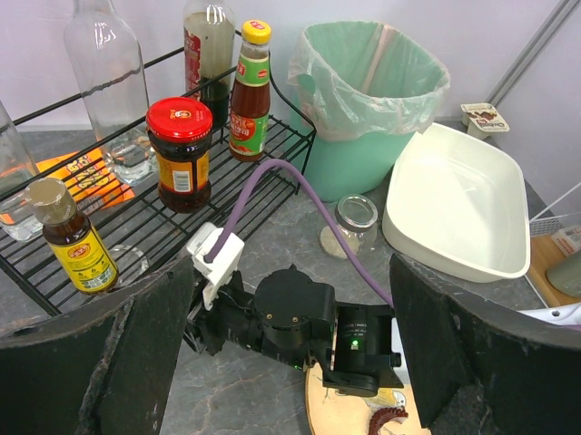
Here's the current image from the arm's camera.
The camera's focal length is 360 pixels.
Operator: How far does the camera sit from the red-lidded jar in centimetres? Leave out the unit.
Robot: 36.1
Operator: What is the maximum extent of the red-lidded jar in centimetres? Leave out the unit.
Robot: 14.0
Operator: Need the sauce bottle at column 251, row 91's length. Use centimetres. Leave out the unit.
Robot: 18.9
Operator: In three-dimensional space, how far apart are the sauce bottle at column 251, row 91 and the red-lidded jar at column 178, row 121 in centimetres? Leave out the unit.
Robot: 11.8
